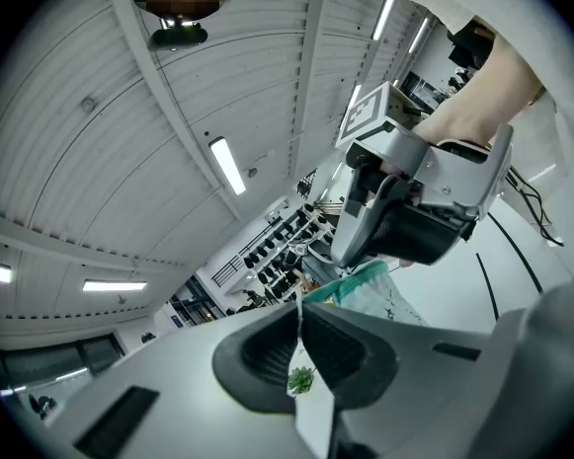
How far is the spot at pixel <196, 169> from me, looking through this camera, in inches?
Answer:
That's 71.6 in.
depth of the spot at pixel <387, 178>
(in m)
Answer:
The depth is 0.106 m.
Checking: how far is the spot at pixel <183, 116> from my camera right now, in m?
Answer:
That's 1.168 m.
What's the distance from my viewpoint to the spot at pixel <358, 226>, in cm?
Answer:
I'd estimate 12.5 cm.
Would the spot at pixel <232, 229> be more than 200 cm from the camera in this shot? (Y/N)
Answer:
Y
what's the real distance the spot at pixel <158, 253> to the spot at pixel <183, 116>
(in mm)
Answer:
I get 2316 mm.
